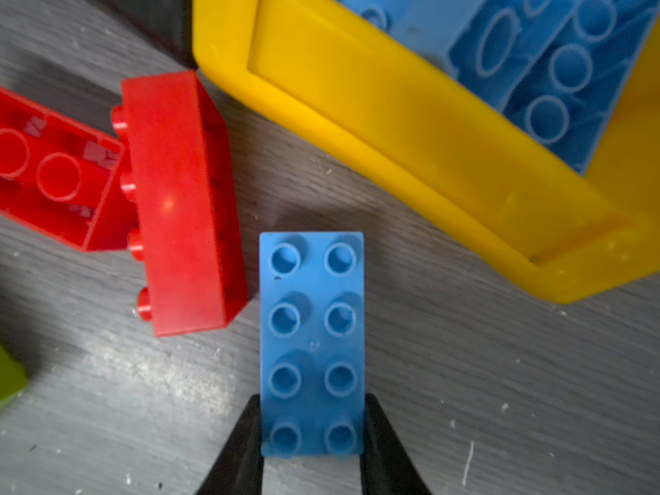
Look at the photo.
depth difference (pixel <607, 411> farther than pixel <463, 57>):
0.046 m
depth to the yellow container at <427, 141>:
0.068 m
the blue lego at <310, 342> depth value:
0.081 m
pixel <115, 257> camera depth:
0.098 m
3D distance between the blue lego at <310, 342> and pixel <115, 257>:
0.079 m
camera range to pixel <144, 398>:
0.099 m
